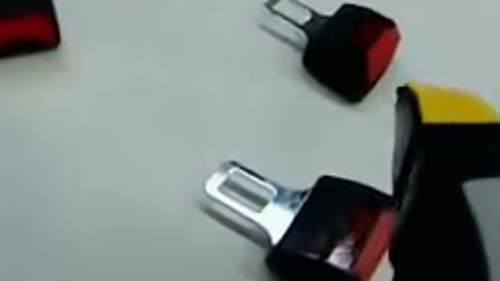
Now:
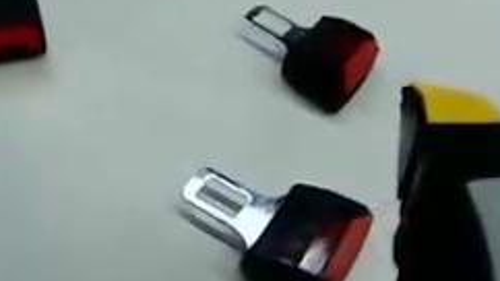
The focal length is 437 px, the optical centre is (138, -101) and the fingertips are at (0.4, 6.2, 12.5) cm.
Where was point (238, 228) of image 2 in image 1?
[263, 223]
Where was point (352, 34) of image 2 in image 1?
[373, 21]
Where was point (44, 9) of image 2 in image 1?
[57, 0]
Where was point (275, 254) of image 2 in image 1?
[302, 249]
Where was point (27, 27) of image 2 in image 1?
[41, 19]
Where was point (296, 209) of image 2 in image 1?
[323, 202]
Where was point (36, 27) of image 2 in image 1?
[49, 19]
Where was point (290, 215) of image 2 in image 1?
[316, 209]
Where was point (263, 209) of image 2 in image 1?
[288, 203]
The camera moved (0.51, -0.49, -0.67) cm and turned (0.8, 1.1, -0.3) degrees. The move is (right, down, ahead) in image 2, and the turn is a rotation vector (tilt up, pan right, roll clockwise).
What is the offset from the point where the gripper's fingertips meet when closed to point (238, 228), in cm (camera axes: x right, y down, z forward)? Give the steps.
In image 1: (263, 223)
Lens distortion: too large to triangulate
Depth by eye ≈ 15.0 cm
Right of the camera ≈ 4.5 cm
Down from the camera ≈ 14.7 cm
From the fingertips = (right, down, depth) - fingertips = (4.5, 14.7, 15.0) - (0.4, 6.2, 12.5) = (4.1, 8.5, 2.5) cm
If I closed now, would that point be between the fingertips? no
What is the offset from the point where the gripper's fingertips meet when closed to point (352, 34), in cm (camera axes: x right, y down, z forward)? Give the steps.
In image 1: (373, 21)
Lens distortion: too large to triangulate
Depth by eye ≈ 22.0 cm
Right of the camera ≈ 12.2 cm
Down from the camera ≈ 7.7 cm
From the fingertips = (right, down, depth) - fingertips = (12.2, 7.7, 22.0) - (0.4, 6.2, 12.5) = (11.8, 1.5, 9.5) cm
If I closed now, would that point be between the fingertips? no
